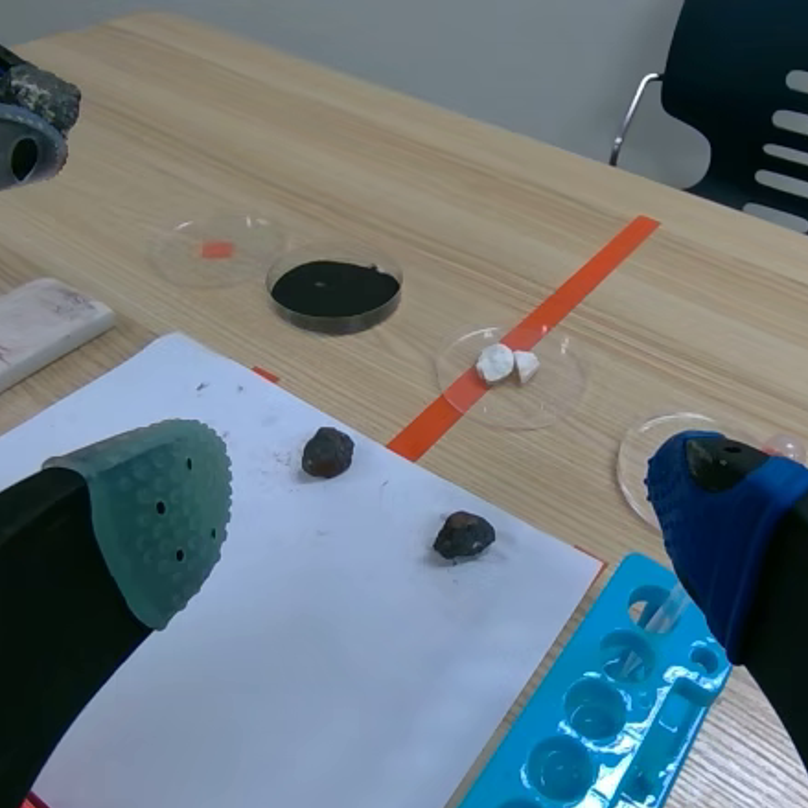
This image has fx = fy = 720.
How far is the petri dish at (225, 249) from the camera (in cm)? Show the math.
True span: about 9.2 cm
Opposite edges: (150, 250), (282, 250)
Apparent span = 282 - 150 = 132 px
Depth = focal length * true span / apparent span = 720 * 9.2 / 132 = 50.2 cm
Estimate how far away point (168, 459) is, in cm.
10.7
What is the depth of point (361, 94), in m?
0.705
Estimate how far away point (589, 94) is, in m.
1.174
